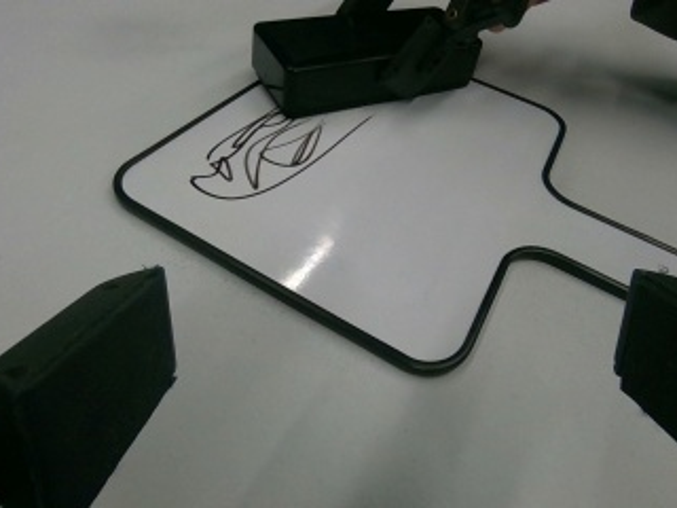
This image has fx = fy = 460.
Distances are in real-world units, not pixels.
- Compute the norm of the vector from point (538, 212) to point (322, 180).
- around 0.103 m
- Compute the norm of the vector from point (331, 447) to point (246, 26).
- around 0.279 m
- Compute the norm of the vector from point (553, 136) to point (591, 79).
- around 0.099 m
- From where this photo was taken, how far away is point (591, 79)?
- around 0.318 m
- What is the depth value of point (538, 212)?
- around 0.215 m
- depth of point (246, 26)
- around 0.311 m
